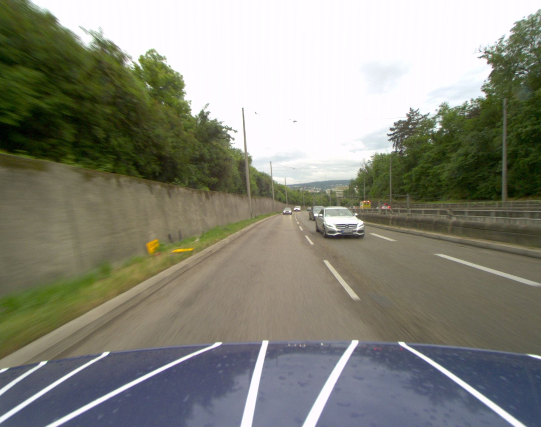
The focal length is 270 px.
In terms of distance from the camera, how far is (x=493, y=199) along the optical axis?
32550 millimetres

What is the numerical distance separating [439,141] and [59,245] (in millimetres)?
64879

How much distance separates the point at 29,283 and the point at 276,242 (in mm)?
9058

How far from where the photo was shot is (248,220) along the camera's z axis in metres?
23.7

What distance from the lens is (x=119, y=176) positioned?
9.65m

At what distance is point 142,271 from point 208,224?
772 cm

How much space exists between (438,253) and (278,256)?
531 centimetres

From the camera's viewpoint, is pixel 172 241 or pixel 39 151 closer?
pixel 39 151

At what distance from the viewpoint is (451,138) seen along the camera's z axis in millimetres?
48817

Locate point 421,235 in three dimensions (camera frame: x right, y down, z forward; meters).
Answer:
(6.97, 0.99, 12.48)

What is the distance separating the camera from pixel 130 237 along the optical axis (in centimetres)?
697

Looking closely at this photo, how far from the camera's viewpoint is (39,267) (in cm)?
425

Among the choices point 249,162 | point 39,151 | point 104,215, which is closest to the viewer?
point 104,215

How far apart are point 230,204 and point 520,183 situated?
30.5 metres

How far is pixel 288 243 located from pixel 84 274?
788cm

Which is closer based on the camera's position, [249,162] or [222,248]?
[222,248]

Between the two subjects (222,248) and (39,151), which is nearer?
(39,151)

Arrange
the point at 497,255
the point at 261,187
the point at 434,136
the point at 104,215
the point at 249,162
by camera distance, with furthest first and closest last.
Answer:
the point at 434,136, the point at 261,187, the point at 249,162, the point at 497,255, the point at 104,215

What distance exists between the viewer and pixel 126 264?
6.47 m

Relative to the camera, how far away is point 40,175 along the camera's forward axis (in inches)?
177

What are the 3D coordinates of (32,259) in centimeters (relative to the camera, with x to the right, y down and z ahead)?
(-380, 72, 417)

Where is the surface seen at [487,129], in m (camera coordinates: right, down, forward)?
(26.68, -10.34, 33.04)

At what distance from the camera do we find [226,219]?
57.6 feet
